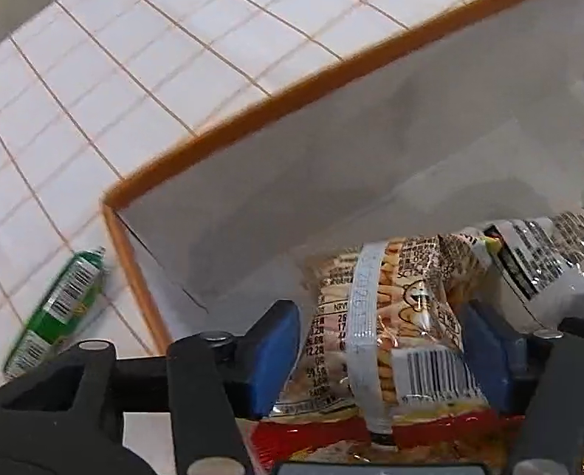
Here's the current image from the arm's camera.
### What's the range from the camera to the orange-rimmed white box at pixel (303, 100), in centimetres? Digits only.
18

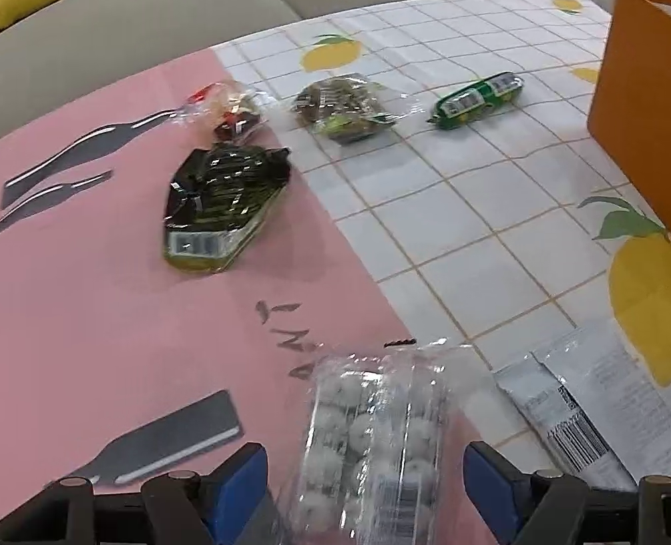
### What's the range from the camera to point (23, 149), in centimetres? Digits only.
38

